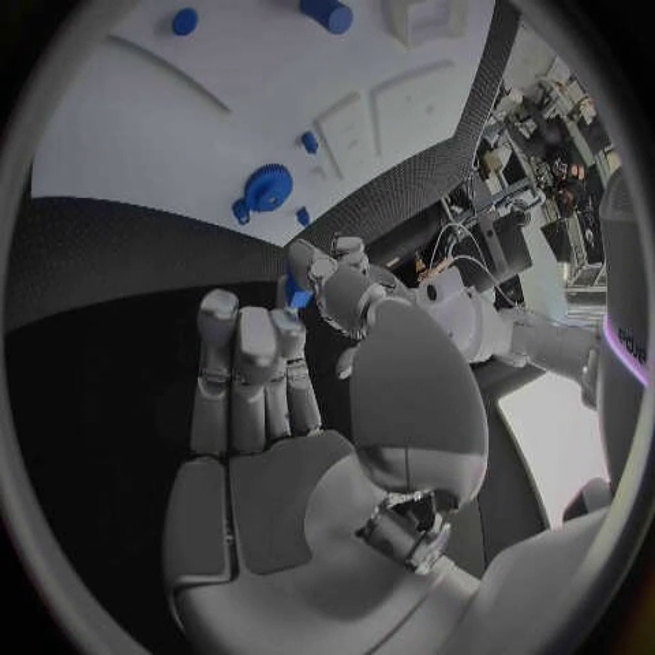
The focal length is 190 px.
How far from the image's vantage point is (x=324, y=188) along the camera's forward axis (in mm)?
259

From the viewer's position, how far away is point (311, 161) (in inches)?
7.69

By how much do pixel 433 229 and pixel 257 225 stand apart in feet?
4.720

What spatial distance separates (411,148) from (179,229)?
35.7 centimetres

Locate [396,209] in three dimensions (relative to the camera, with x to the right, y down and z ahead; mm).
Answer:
(213, -269, 464)

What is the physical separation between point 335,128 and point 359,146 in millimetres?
55

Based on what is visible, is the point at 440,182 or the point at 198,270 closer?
the point at 198,270

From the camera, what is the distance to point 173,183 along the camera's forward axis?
0.119 m

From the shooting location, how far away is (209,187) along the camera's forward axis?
15.2 cm

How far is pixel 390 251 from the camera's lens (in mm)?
1352

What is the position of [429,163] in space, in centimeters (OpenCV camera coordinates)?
(22.4, -27.5, 28.9)

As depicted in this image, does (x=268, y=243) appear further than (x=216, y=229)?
Yes

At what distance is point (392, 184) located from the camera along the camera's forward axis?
13.01 inches

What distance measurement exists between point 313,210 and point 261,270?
18.9cm

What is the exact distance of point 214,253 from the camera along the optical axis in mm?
263

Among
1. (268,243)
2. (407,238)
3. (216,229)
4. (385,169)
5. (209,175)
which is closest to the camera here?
(209,175)

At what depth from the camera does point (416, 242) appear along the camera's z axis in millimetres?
1344

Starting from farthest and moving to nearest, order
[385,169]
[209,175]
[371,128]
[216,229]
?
[385,169]
[216,229]
[371,128]
[209,175]

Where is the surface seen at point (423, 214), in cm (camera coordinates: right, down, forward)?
(76.1, -67.1, 116.3)

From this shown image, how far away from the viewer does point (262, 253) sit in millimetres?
355

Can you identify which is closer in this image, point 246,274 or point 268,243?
point 268,243

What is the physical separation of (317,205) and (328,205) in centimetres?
2.7

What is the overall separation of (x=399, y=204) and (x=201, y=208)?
1.545ft
